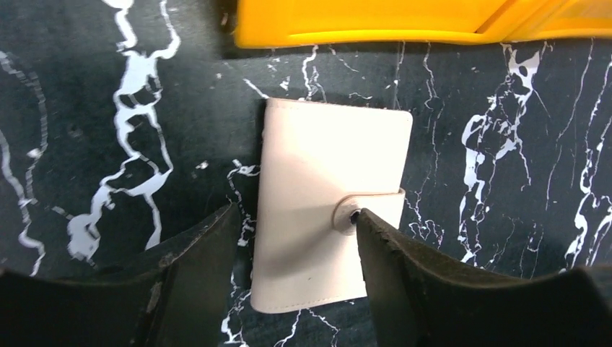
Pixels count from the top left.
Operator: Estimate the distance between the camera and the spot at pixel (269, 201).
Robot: 141 mm
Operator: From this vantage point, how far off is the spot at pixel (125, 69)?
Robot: 118 mm
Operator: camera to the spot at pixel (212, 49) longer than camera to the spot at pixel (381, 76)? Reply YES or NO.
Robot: NO
